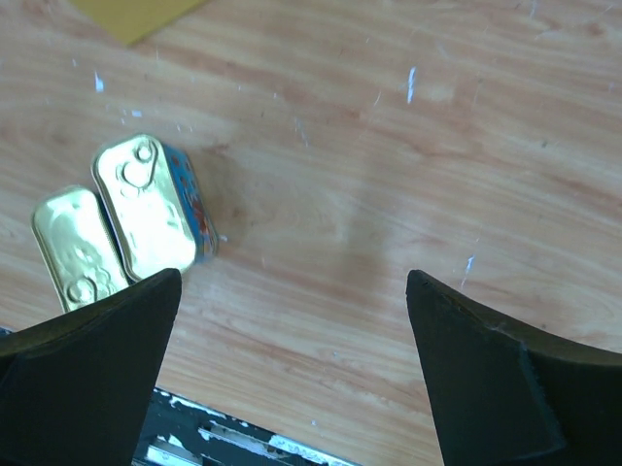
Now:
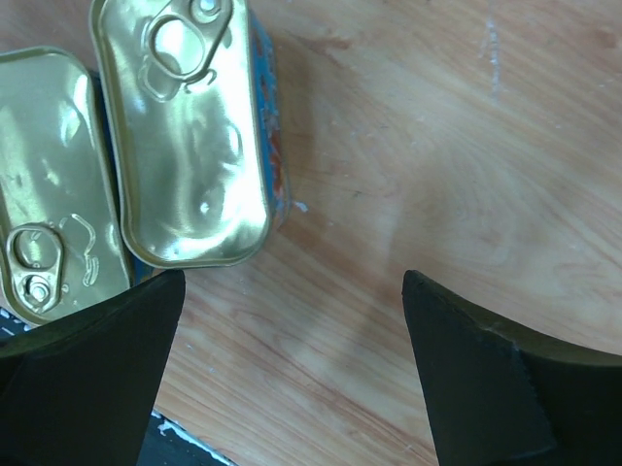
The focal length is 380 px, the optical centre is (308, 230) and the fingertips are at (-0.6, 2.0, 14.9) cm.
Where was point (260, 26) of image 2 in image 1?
[177, 151]
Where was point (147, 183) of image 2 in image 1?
[132, 242]
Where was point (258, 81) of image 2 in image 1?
[177, 180]
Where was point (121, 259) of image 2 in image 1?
[127, 285]
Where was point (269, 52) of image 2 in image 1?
[185, 162]
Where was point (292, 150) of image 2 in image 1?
[211, 208]
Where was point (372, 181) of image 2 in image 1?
[259, 214]
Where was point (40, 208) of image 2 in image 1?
[78, 268]
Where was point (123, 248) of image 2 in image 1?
[128, 278]
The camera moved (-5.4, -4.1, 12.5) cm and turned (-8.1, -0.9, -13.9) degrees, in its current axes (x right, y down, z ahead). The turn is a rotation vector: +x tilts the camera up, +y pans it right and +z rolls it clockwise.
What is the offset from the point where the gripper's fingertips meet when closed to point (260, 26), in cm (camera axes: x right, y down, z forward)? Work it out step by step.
In image 1: (177, 151)
Lens distortion: small
Corrected for the turn = (177, 151) rotated by (8.1, 0.9, 13.9) degrees = (208, 64)
Disparity in x = 208 − 260 = -52 px
Pixels from centre = 208 − 308 = -100 px
Depth = (focal length × move right − pixels from centre × move ahead) ÷ disparity = (380 × (-5.4) − (-100) × 12.5) ÷ (-52) = (-2052 − (-1250)) ÷ (-52) = -802 ÷ (-52) = 15.4 cm
Right of the camera = (x − centre x) × depth ÷ focal length = (260 − 308) × 15.4 ÷ 380 = -1.9 cm
Down from the camera = (y − centre y) × depth ÷ focal length = (26 − 230) × 15.4 ÷ 380 = -8.3 cm
From the fingertips = (right, down, depth) − fingertips = (-1.9, -8.3, 15.4) − (-0.6, 2.0, 14.9) = (-1.3, -10.3, 0.5) cm
Would the fingertips close on that exact spot? no
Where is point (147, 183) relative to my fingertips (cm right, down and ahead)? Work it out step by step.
In image 1: (132, 242)
Lens distortion: small
Corrected for the turn = (132, 242) rotated by (8.1, 0.9, 13.9) degrees = (146, 146)
Disparity in y = 146 − 183 = -37 px
Pixels from centre = 146 − 230 = -84 px
Depth = (focal length × move down − pixels from centre × move ahead) ÷ disparity = (380 × (-4.1) − (-84) × 12.5) ÷ (-37) = (-1558 − (-1050)) ÷ (-37) = -508 ÷ (-37) = 13.7 cm
Right of the camera = (x − centre x) × depth ÷ focal length = (147 − 308) × 13.7 ÷ 380 = -5.8 cm
Down from the camera = (y − centre y) × depth ÷ focal length = (183 − 230) × 13.7 ÷ 380 = -1.7 cm
From the fingertips = (right, down, depth) − fingertips = (-5.8, -1.7, 13.7) − (-0.6, 2.0, 14.9) = (-5.2, -3.7, -1.2) cm
Would the fingertips close on that exact spot? no
